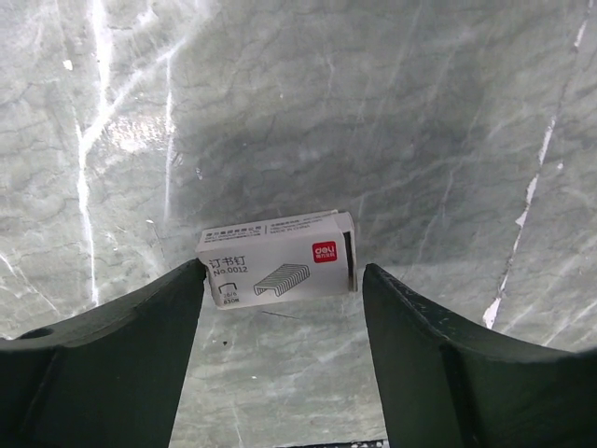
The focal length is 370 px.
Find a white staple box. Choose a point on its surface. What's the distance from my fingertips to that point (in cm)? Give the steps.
Where the fingertips would meet: pixel (282, 269), depth ~ 14.9 cm
White staple box: pixel (276, 257), depth ~ 13.4 cm
Ahead = object depth - fingertip depth = 13.4 - 14.9 = -1.5 cm
Right of the fingertips ~ -0.2 cm
Down from the fingertips ~ -0.6 cm
Straight-line distance = sqrt(ahead**2 + right**2 + down**2) = sqrt((-1.5)**2 + (-0.2)**2 + (-0.6)**2) = 1.6 cm
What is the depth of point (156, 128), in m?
0.121
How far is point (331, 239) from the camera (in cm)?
13.0
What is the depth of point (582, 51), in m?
0.113
